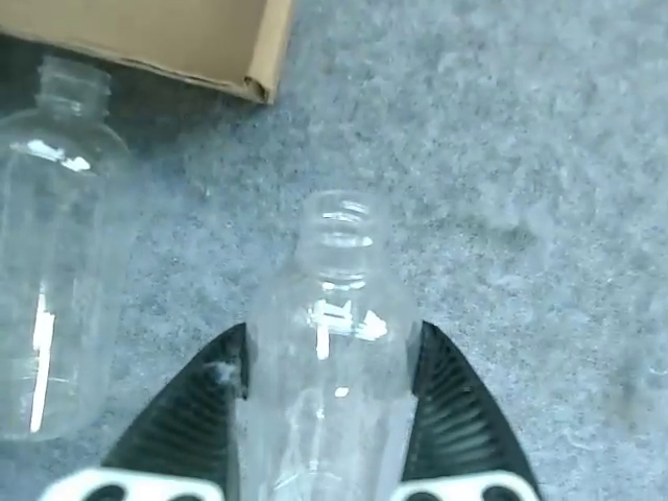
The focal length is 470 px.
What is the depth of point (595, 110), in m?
0.170
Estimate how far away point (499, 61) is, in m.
0.164
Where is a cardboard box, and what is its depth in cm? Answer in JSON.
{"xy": [225, 46], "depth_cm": 15.4}
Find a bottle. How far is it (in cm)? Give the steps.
Pixel: (66, 216)
Edges: (67, 61), (67, 433)
Span in the image = 433 − 61 = 372 px
Physical span ≈ 13.2 cm
Distance = focal length × physical span ÷ span in the image = 470 × 13.2 ÷ 372 = 16.7 cm
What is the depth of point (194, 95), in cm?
15.7
